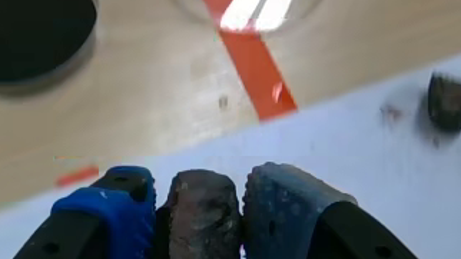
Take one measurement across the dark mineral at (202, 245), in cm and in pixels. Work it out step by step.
True size ≈ 2.2 cm
Edges: (154, 235), (240, 254)
Size in pixels = √((240 - 154)² + (254 - 235)²) = 88 px
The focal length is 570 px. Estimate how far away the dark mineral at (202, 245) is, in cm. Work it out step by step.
Depth = focal length · true size / size in pixels = 570 · 2.2 / 88 = 14.2 cm
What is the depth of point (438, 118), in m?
0.258
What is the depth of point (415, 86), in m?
0.275
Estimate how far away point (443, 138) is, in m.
0.266
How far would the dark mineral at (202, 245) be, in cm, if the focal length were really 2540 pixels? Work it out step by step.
Depth = focal length · true size / size in pixels = 2540 · 2.2 / 88 = 63.5 cm
